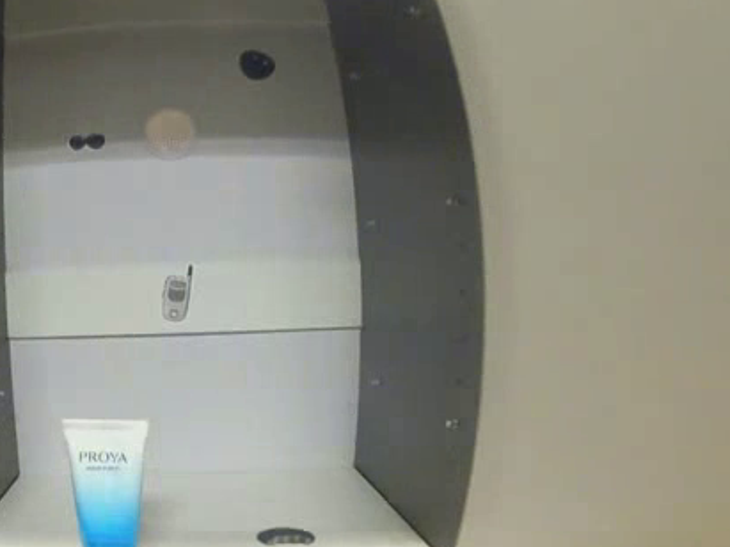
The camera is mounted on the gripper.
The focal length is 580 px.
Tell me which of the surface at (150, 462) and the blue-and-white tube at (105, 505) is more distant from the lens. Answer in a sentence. The more distant is the surface at (150, 462).
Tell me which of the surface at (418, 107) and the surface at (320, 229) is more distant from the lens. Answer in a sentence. The more distant is the surface at (320, 229).
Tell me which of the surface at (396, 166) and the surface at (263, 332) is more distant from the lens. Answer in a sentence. The more distant is the surface at (263, 332).
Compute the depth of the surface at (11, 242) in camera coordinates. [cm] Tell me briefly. Maybe 46.0 centimetres.
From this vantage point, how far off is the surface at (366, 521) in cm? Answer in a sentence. Its depth is about 42.5 centimetres.
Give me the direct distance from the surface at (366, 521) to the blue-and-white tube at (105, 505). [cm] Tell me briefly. Estimated: 22.4 centimetres.
